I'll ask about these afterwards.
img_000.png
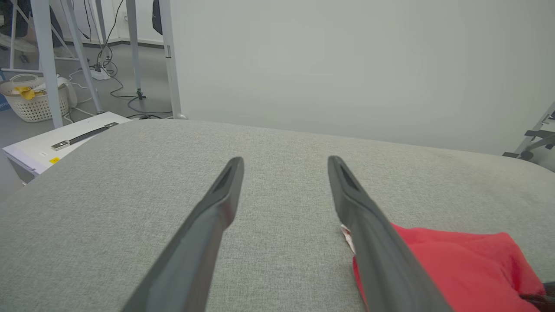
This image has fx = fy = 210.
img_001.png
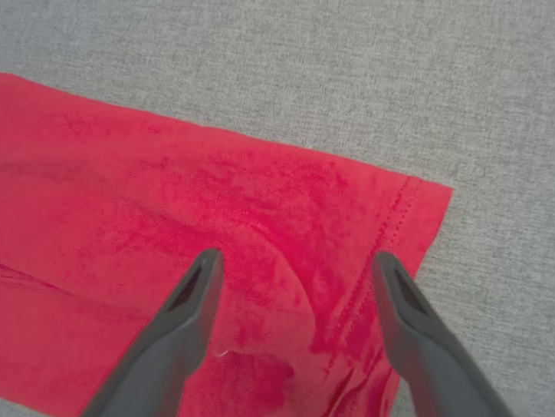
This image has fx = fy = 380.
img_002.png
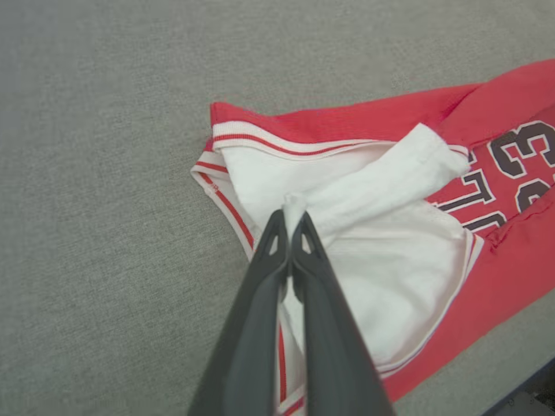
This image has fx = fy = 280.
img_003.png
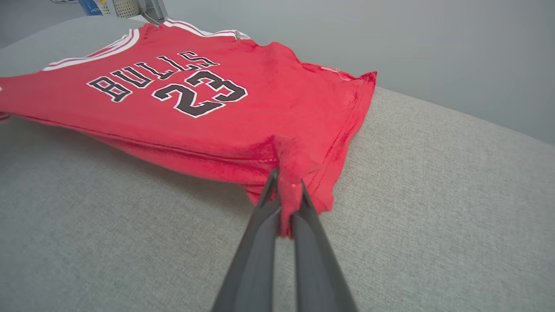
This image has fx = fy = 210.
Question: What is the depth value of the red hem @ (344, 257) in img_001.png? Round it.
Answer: around 0.15 metres

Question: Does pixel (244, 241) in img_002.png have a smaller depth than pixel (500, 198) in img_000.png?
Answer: yes

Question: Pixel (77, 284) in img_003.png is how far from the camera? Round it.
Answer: around 0.14 metres

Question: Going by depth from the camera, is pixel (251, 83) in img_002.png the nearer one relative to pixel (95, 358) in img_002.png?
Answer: no

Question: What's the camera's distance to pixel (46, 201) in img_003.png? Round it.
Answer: around 0.18 metres

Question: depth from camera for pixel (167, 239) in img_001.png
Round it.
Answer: around 0.16 metres

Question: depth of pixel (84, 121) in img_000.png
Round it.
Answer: around 0.69 metres

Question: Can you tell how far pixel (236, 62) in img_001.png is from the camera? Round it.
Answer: around 0.17 metres

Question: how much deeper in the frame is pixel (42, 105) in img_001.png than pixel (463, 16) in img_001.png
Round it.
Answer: around 0.03 metres

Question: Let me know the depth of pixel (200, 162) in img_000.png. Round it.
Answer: around 0.30 metres

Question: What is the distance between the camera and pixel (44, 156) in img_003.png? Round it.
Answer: around 0.20 metres

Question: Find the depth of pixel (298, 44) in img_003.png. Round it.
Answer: around 0.44 metres

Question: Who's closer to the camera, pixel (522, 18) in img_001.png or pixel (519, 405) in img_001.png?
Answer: pixel (519, 405) in img_001.png

